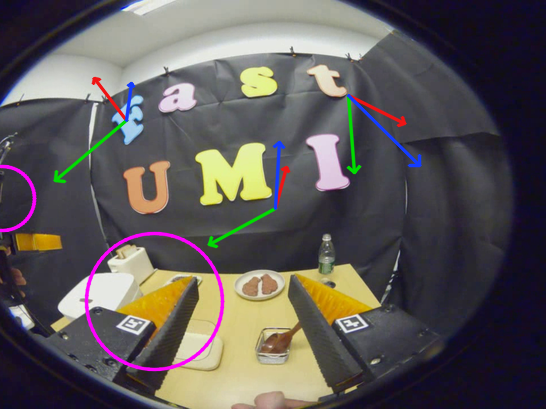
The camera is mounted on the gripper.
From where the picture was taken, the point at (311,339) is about 79 mm away.
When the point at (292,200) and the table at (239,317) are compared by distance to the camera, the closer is the table at (239,317).
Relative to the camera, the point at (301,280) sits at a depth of 135 mm.
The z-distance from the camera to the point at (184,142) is 818 mm.
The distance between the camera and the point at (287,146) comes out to 832 mm.
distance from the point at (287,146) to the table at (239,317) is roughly 821 mm
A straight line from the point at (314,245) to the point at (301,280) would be 754 mm long.
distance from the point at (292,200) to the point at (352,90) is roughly 836 mm
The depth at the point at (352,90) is 781 mm.
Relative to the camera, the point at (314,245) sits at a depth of 851 mm.
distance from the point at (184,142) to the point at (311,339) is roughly 990 mm
